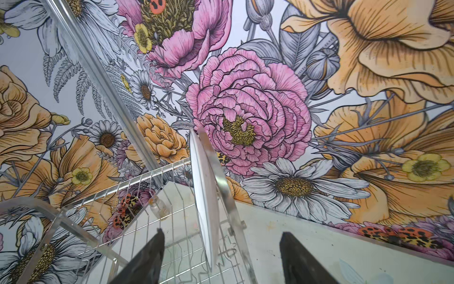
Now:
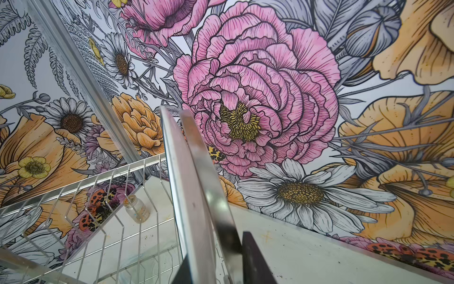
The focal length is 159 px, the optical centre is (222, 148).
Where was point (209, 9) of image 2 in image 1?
[210, 53]
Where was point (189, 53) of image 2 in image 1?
[197, 82]
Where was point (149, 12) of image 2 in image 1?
[167, 56]
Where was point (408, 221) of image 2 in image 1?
[384, 204]
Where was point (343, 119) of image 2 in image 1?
[316, 124]
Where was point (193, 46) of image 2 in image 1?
[200, 77]
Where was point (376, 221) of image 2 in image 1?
[359, 206]
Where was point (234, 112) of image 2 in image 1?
[234, 123]
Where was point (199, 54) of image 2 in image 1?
[205, 82]
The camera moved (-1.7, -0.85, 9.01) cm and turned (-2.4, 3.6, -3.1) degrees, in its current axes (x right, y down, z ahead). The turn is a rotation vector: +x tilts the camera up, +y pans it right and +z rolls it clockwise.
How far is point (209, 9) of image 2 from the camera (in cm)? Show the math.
Same point in image 1: (210, 53)
Lens distortion: small, but non-square pixels can throw off triangulation
Depth ≈ 25.4 cm
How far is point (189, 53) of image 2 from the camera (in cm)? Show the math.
Same point in image 1: (197, 82)
Lens distortion: small, but non-square pixels can throw off triangulation
Depth ≈ 31.2 cm
